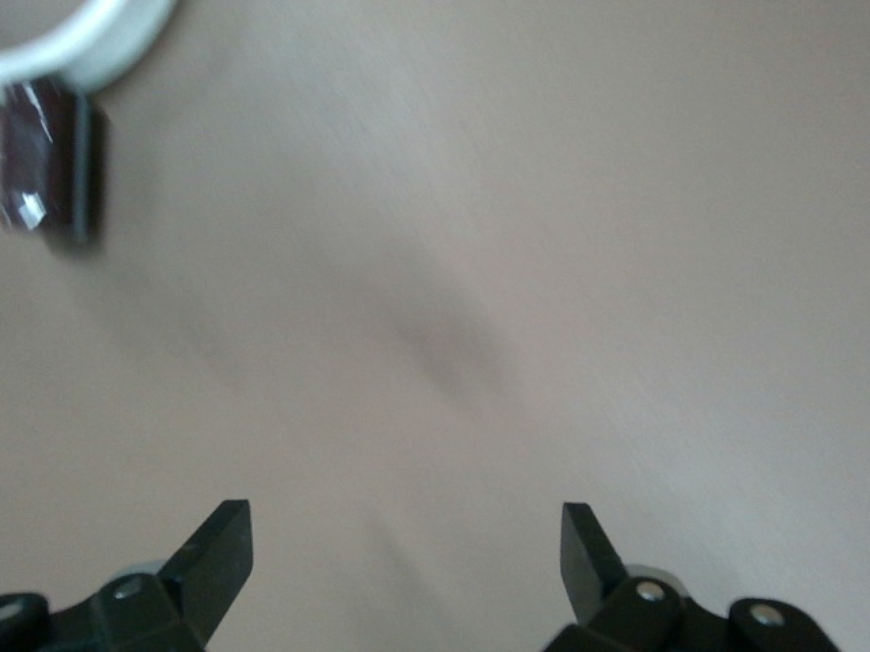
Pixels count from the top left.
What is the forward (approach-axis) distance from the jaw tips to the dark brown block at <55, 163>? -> Approx. 6.7 cm.
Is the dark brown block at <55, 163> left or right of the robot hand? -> Hmm, left.
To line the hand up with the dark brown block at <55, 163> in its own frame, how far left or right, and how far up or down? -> You'd move 15.2 cm to the left and 12.8 cm up.
